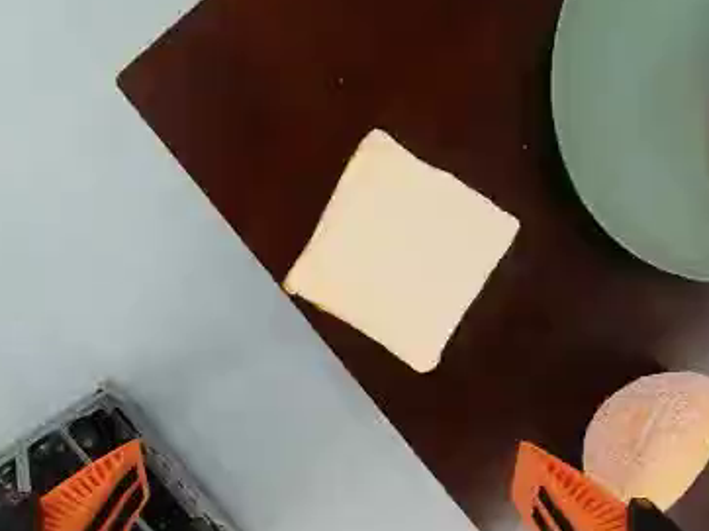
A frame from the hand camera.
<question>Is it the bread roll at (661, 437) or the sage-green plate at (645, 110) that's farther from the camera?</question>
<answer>The sage-green plate.</answer>
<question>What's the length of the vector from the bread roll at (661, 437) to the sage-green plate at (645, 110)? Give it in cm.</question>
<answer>~20.7 centimetres.</answer>
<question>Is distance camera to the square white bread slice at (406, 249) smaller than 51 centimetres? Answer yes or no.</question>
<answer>Yes.</answer>
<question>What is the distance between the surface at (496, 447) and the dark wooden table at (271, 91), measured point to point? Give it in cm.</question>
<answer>~28.5 centimetres.</answer>
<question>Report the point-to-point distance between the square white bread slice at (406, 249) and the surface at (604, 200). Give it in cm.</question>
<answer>~13.4 centimetres.</answer>
